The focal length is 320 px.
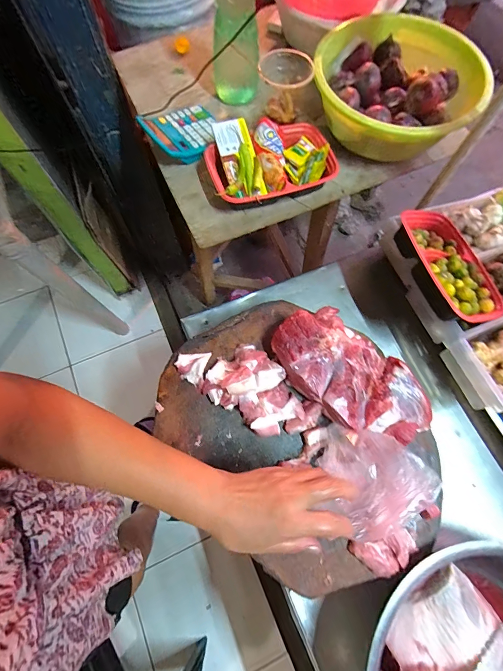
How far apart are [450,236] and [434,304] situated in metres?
0.156

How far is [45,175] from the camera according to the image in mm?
772

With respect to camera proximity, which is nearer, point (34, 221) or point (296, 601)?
point (296, 601)

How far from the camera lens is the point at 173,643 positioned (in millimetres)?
990

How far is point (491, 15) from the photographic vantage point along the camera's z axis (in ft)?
3.049

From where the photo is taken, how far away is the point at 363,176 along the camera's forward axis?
2.000 ft

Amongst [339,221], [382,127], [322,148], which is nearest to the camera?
[382,127]

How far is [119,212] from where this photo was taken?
3.648ft

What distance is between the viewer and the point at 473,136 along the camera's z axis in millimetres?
523

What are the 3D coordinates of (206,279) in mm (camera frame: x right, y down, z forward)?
(-167, -206, 1179)

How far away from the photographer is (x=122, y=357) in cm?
130.4

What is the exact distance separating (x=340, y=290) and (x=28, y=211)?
1.279 m

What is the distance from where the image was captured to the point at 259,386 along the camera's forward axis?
506 millimetres

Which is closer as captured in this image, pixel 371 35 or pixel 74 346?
pixel 371 35

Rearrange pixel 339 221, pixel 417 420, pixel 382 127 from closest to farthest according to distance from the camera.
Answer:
pixel 417 420, pixel 382 127, pixel 339 221

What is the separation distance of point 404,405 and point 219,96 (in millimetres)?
678

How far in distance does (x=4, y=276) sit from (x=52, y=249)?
235 millimetres

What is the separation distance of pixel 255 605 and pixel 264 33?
5.178 ft

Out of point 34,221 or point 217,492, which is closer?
point 217,492

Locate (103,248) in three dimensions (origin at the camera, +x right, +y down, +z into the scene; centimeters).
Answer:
(-50.4, -29.6, 109.1)

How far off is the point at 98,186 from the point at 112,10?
0.423m

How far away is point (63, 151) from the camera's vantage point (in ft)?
2.935

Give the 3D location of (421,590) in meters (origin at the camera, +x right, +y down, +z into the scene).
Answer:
(0.253, 0.379, 0.477)
